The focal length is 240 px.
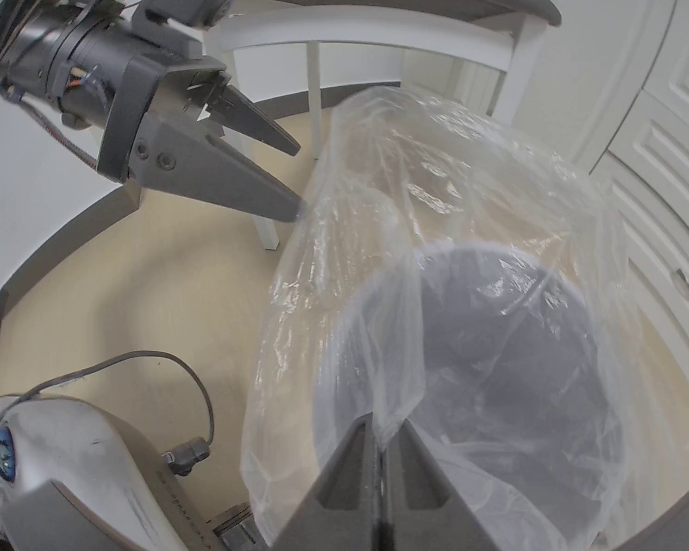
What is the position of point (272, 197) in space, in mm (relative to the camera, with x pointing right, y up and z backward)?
(-31, 33, -98)

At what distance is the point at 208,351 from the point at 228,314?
0.241ft

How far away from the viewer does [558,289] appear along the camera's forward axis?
0.135m

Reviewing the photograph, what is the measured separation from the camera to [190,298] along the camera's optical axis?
42.7cm

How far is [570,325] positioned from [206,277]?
1.814 ft

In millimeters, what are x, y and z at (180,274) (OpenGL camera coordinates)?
(-347, 6, -462)

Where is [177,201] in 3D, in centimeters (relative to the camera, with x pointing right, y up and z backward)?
(-49.1, 21.8, -62.3)

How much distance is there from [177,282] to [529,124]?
0.969 m

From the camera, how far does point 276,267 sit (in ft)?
1.516

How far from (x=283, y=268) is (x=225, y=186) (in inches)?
14.82

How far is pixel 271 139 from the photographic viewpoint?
172 millimetres

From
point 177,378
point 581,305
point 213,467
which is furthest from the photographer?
point 177,378

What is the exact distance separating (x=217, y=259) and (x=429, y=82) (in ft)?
3.012

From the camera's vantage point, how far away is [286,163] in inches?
27.17

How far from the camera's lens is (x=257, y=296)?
426mm

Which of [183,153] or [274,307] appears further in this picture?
[274,307]

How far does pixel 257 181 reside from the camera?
9.0 cm

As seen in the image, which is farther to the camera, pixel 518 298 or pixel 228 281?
pixel 228 281

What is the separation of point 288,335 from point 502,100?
429 mm

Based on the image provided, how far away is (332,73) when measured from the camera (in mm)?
878

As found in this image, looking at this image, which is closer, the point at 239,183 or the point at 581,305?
the point at 239,183

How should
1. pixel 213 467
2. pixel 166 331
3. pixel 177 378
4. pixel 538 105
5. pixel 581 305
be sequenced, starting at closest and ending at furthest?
pixel 581 305, pixel 213 467, pixel 177 378, pixel 166 331, pixel 538 105

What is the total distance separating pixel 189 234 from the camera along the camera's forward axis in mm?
530
